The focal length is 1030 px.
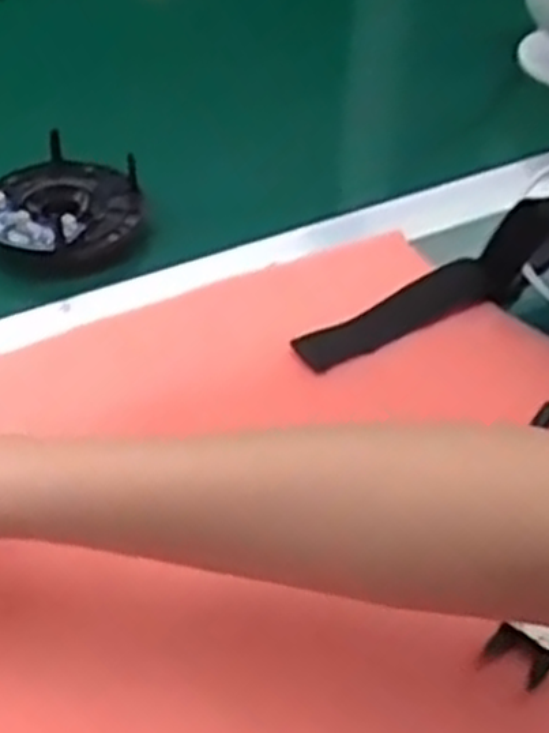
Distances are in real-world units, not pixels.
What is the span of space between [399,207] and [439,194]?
2.5 centimetres

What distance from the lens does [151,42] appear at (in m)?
1.453

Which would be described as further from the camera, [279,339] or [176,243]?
[176,243]

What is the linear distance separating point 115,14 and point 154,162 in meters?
0.250

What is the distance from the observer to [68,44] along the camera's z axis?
147.1cm

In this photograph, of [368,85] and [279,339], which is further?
[368,85]

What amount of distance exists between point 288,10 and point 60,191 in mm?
739

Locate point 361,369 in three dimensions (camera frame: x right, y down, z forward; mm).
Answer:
(44, 2, 531)

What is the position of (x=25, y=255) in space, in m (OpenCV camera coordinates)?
(-0.145, -0.064, 0.596)

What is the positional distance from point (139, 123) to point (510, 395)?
115.0 cm

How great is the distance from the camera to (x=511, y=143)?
3.999ft

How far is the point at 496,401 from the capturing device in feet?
1.697

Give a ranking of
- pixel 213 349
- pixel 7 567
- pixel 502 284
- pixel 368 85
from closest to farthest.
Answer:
1. pixel 7 567
2. pixel 213 349
3. pixel 502 284
4. pixel 368 85

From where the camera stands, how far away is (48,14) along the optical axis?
4.731 feet

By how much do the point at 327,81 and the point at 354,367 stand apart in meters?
0.892

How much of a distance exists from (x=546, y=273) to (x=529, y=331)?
0.121ft

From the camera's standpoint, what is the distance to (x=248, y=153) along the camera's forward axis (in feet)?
5.026

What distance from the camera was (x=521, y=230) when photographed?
1.871 feet

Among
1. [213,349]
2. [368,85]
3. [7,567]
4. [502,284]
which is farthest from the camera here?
[368,85]

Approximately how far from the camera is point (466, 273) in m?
0.608

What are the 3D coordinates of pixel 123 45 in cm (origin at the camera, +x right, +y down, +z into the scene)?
(-21.3, -44.5, 146.7)

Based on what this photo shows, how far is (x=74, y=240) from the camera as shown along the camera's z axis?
0.593 meters

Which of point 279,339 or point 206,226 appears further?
point 206,226
